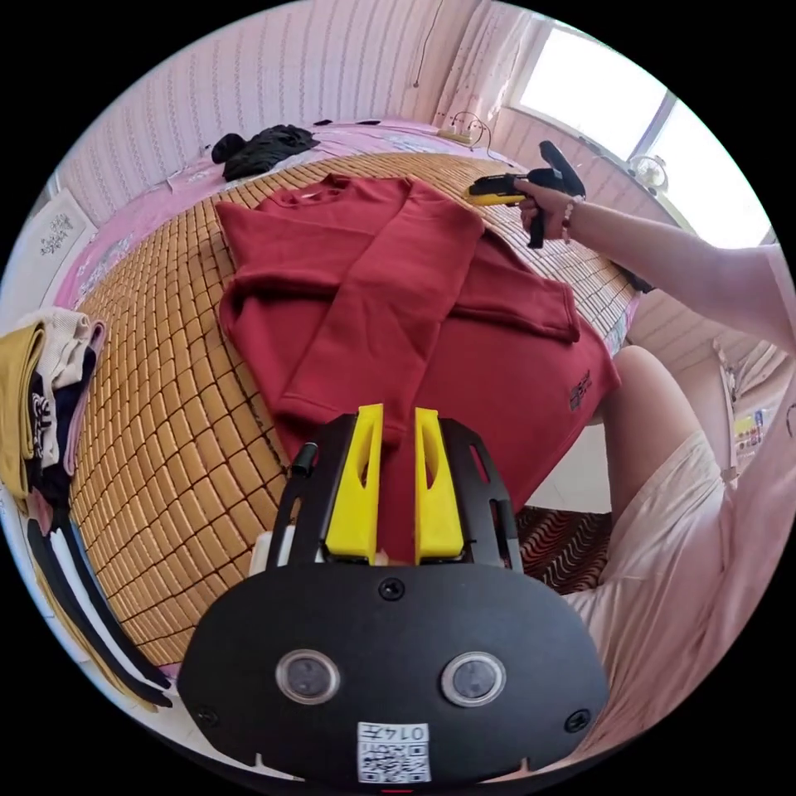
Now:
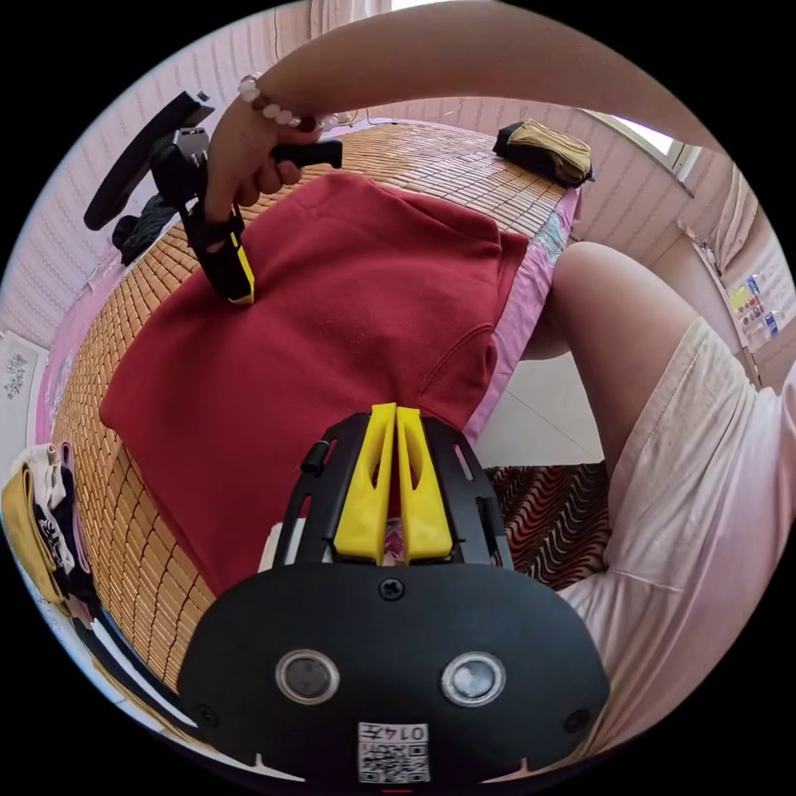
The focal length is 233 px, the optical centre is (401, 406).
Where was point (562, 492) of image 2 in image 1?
[570, 529]
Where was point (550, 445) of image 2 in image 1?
[545, 500]
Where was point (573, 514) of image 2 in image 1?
[578, 546]
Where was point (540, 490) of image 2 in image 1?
[549, 526]
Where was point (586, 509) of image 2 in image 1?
[589, 544]
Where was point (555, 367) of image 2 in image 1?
hidden
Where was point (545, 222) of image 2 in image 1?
[613, 321]
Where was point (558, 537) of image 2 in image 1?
[564, 561]
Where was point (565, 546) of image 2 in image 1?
[570, 567]
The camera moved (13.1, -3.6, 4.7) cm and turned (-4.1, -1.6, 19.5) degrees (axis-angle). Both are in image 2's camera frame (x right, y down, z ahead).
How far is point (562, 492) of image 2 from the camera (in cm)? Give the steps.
Same point in image 1: (570, 529)
Lens distortion: too large to triangulate
Depth ≈ 26.2 cm
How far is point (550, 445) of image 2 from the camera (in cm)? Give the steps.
Same point in image 1: (545, 500)
Lens distortion: too large to triangulate
Depth ≈ 68.9 cm
